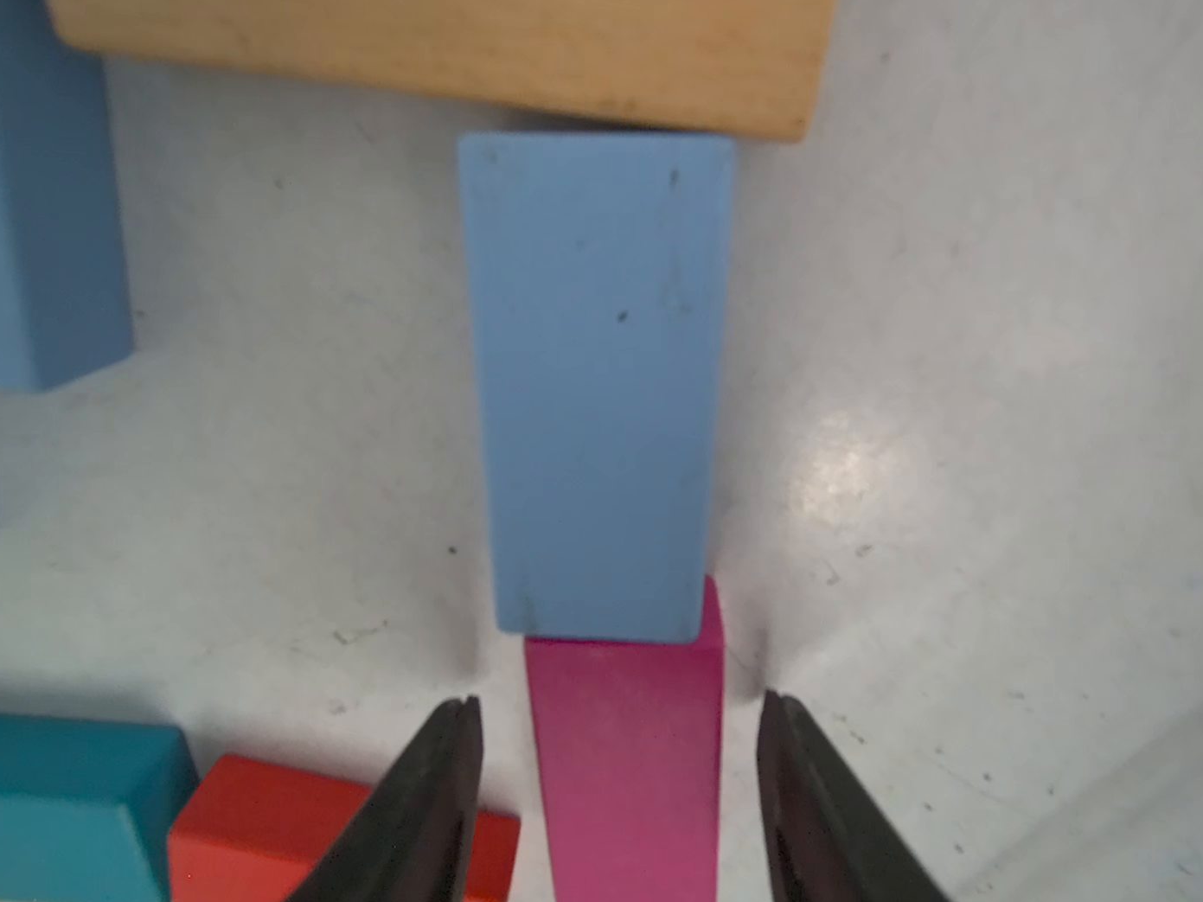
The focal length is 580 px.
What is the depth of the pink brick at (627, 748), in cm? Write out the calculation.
Real size ≈ 2.7 cm
Opposite edges: (535, 748), (721, 748)
Apparent size = 721 - 535 = 186 px
Distance = focal length * real size / apparent size = 580 * 2.7 / 186 = 8.4 cm
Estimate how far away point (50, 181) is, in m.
0.07
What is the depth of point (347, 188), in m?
0.07
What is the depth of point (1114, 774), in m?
0.10
